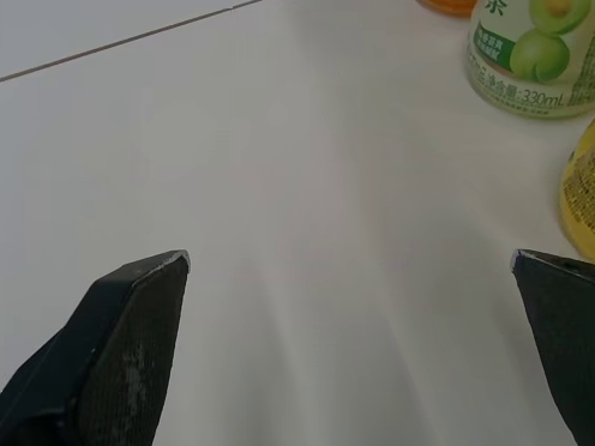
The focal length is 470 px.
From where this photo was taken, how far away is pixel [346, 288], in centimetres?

15.5 cm

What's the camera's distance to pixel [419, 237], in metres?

0.160 m

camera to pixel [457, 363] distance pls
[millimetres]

137 mm

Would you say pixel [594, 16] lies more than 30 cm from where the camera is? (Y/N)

N

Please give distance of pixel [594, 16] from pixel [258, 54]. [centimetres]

13.8 cm

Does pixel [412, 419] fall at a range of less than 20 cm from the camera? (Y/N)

Y

